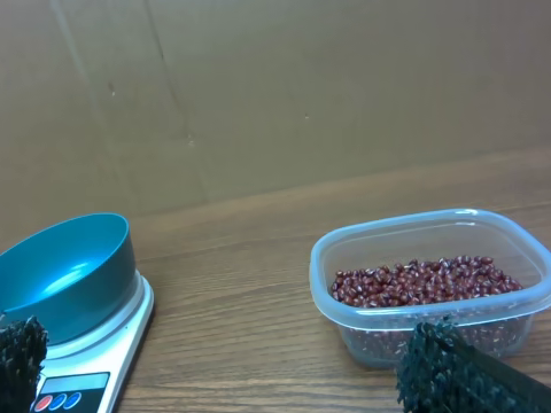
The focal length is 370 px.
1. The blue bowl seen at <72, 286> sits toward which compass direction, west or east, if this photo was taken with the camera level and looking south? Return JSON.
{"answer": "east"}
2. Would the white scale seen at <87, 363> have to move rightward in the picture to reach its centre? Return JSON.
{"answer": "yes"}
